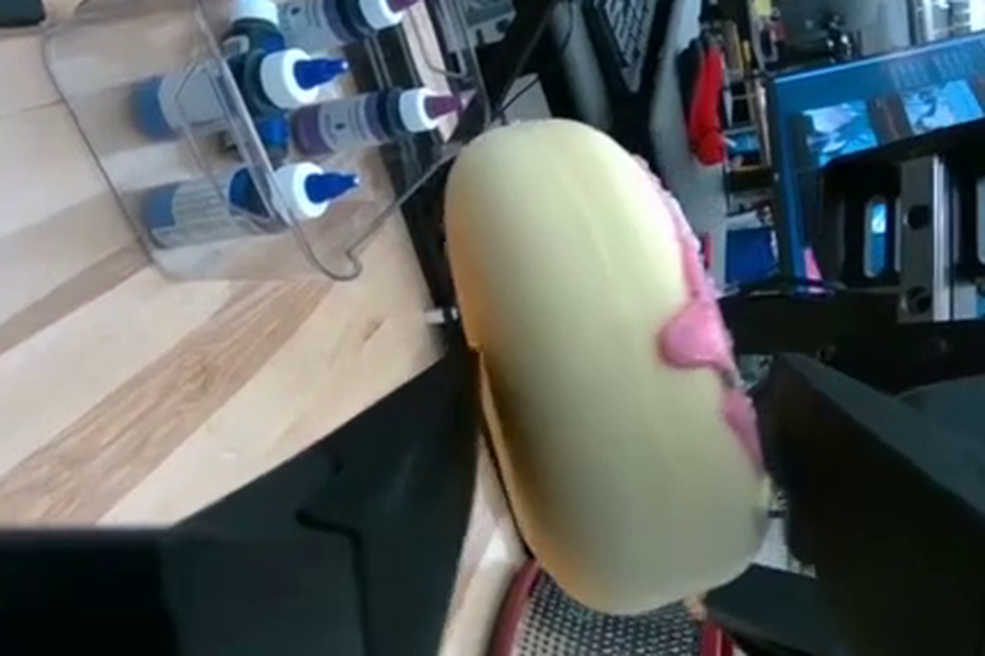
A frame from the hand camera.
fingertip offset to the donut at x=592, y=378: 0.6 centimetres to the left, 0.9 centimetres up, 1.4 centimetres back
